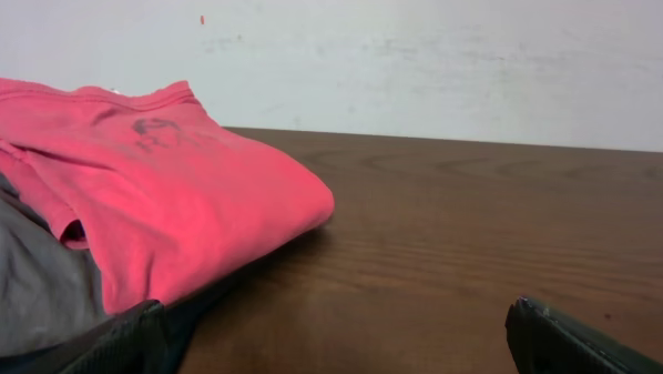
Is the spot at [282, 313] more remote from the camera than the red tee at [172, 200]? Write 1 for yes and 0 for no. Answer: 1
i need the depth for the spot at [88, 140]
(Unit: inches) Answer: 9.6 inches.
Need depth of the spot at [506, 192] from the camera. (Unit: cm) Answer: 47.1 centimeters.
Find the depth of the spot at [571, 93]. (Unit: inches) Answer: 22.1 inches.
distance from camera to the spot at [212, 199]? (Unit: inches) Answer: 9.5 inches.
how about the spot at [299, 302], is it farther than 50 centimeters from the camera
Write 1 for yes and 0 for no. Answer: 0
